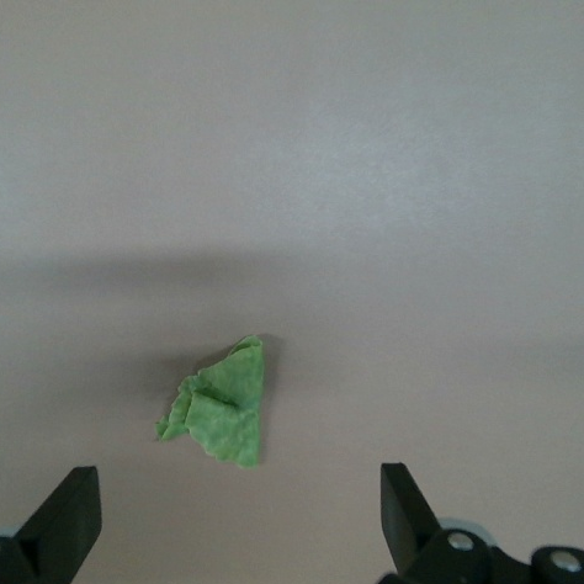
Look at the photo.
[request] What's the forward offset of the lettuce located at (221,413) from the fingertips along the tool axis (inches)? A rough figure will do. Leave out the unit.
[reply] 9
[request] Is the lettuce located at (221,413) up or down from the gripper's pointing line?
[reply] down
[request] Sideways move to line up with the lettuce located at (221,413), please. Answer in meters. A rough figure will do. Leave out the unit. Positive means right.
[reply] -0.03
